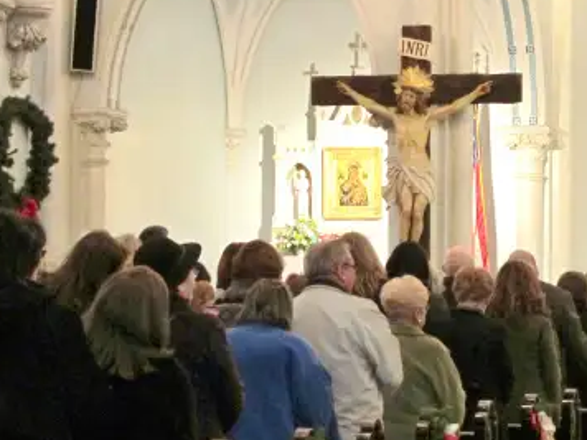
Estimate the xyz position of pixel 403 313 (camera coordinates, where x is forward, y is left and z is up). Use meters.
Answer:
(10.04, -0.49, -0.42)

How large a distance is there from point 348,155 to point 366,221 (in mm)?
842

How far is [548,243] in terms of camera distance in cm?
2673

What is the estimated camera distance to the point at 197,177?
2649 centimetres

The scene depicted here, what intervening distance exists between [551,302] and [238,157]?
14.7 m

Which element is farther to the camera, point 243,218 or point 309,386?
point 243,218

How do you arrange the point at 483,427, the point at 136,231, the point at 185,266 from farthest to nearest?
the point at 136,231 > the point at 483,427 > the point at 185,266

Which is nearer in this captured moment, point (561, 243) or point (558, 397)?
point (558, 397)

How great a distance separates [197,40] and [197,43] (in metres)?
0.04

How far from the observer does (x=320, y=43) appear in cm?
2768

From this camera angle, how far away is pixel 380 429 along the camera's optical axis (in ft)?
29.7

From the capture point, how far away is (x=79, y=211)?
22.6m

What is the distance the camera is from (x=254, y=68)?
90.0ft

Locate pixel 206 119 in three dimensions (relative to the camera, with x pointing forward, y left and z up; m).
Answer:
(26.86, 1.04, 1.21)

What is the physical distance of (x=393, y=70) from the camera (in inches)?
841

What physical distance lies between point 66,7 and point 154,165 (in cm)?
426

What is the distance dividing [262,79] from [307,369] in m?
18.9

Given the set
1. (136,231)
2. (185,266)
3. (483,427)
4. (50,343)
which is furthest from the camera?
(136,231)

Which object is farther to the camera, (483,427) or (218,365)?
(483,427)

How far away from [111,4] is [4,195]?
20.5 feet

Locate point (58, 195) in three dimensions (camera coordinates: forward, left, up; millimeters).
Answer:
(21327, 2222, 236)

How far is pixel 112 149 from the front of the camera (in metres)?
25.0

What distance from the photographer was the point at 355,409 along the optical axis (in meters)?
9.49
